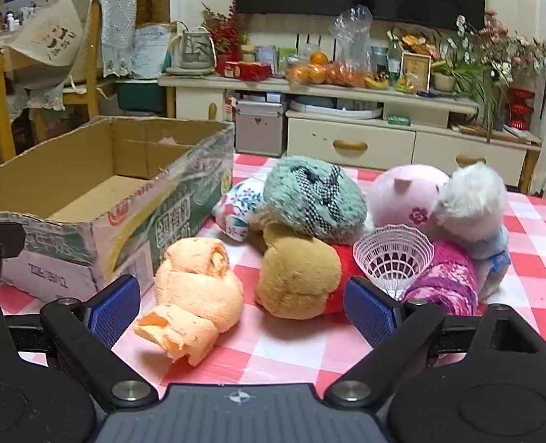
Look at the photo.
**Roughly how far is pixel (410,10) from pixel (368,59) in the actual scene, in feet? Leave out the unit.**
1.0

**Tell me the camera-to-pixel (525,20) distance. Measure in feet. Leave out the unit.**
3.9

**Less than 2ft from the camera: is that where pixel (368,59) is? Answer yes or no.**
No

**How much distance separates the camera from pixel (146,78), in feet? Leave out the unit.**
5.4

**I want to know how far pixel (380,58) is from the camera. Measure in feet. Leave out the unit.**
4.6

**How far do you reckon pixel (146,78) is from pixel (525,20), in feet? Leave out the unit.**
5.8

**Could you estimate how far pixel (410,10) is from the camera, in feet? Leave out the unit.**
4.3

